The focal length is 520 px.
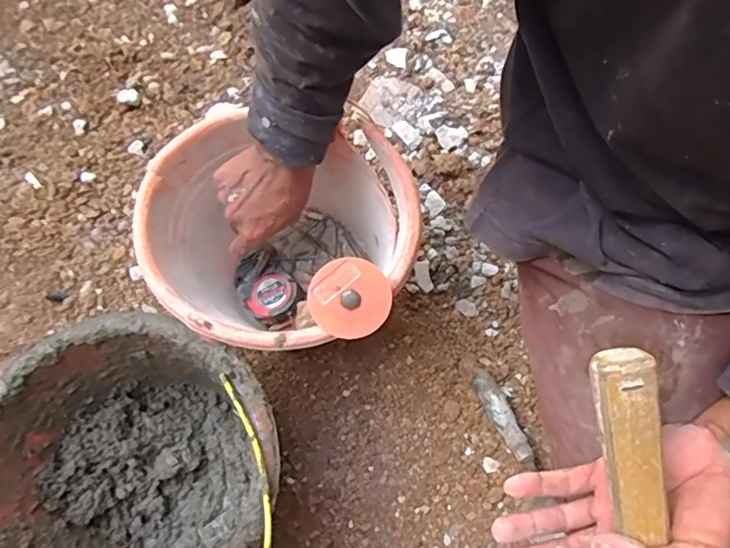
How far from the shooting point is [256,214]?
0.594 metres

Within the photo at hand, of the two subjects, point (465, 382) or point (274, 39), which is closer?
point (274, 39)

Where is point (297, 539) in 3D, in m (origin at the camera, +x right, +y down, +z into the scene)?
(-0.078, 0.326, 0.637)

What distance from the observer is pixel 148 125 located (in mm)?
836

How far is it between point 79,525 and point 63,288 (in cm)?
32.0

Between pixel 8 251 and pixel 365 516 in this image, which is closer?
pixel 365 516

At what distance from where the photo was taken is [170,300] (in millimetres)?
532

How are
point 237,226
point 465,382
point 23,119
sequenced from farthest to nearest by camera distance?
1. point 23,119
2. point 465,382
3. point 237,226

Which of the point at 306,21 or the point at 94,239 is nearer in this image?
the point at 306,21

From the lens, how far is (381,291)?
51.4cm

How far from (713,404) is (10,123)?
98.3cm

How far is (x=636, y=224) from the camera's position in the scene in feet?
1.186

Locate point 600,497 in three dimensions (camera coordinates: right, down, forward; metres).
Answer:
(0.169, 0.161, 0.345)

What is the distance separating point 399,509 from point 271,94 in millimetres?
496

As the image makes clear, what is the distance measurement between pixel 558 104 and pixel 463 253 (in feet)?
1.302

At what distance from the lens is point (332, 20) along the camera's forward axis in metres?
0.437

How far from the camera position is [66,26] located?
3.016ft

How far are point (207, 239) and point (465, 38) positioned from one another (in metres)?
0.527

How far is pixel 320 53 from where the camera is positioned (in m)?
0.466

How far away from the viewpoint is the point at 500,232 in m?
0.425

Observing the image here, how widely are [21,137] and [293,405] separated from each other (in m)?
0.573

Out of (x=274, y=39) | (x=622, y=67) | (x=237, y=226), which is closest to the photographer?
(x=622, y=67)

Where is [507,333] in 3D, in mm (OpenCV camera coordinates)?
(199, 83, 691)
